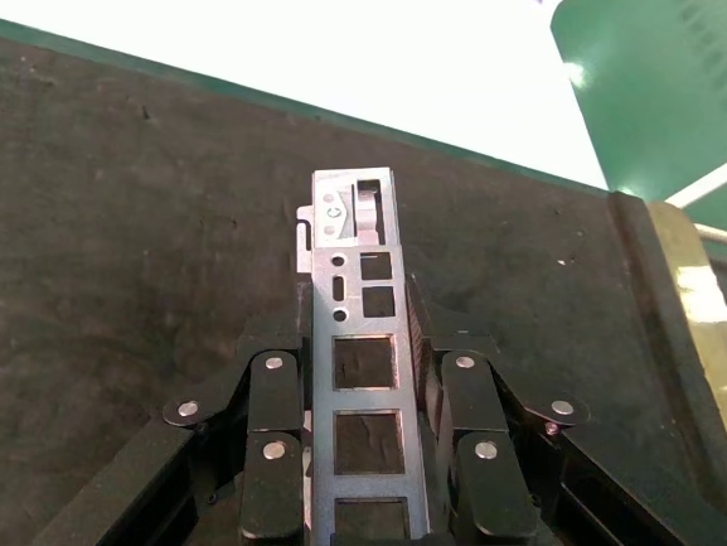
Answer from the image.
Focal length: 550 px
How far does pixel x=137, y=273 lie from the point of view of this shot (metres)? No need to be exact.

Approx. 0.17 metres.

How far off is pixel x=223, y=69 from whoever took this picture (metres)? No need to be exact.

Approx. 0.28 metres.

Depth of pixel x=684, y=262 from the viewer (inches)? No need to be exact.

Approx. 12 inches.

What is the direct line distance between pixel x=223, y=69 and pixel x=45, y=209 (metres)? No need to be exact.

Approx. 0.15 metres.

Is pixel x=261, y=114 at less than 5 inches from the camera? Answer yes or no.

No.

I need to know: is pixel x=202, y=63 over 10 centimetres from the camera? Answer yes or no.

Yes.

